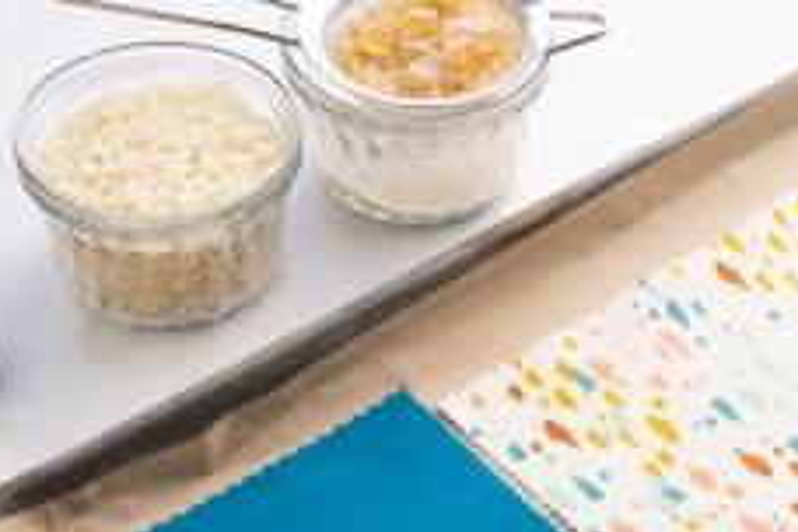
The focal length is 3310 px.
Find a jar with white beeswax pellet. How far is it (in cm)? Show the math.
Pixel: (162, 176)
Endpoints: (103, 54), (225, 313)
Size in the image = sqrt((225 - 103)**2 + (313 - 54)**2) = 286 px
Real size ~ 7.3 cm
Depth = focal length * real size / size in the image = 3310 * 7.3 / 286 = 84.5 cm
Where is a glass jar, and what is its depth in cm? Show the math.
Pixel: (162, 243)
Endpoints: (113, 50), (204, 320)
Size in the image = sqrt((204 - 113)**2 + (320 - 50)**2) = 285 px
Real size ~ 7.3 cm
Depth = focal length * real size / size in the image = 3310 * 7.3 / 285 = 84.8 cm
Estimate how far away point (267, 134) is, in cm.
85.6
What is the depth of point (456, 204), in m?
0.889
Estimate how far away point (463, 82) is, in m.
0.860
